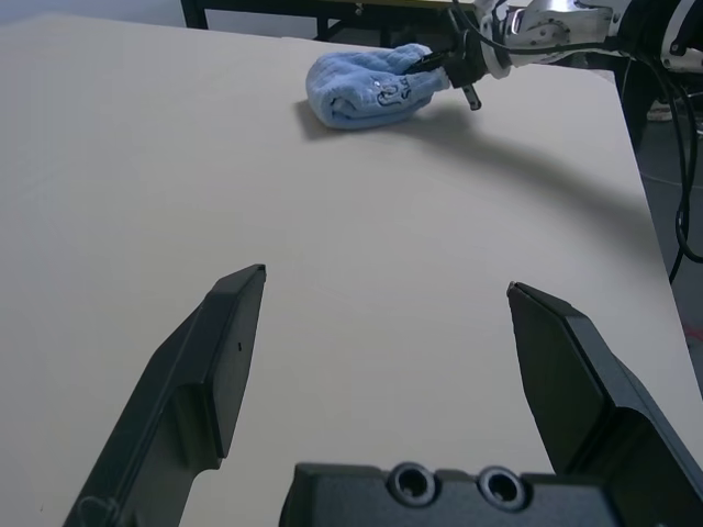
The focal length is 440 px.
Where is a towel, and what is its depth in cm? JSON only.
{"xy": [369, 88], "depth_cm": 49.5}
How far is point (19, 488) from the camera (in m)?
0.220
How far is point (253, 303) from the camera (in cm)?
11.2
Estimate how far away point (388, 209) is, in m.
0.391
